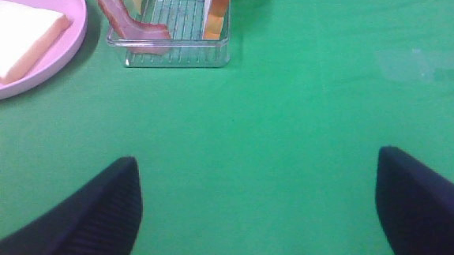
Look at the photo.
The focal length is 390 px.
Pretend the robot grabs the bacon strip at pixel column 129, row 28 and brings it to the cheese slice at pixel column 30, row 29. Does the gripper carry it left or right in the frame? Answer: left
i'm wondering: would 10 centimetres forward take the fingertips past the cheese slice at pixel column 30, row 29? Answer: no
